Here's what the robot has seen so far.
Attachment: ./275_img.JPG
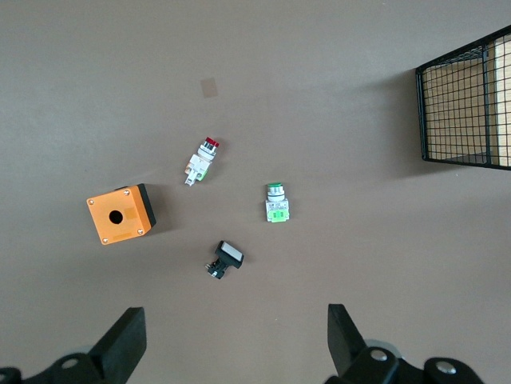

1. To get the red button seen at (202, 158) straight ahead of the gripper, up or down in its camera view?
Up.
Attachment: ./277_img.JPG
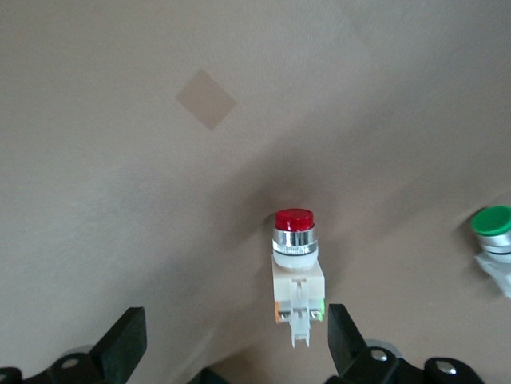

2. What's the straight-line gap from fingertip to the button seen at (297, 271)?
42 mm.
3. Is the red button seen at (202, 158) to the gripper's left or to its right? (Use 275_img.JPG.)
Left.
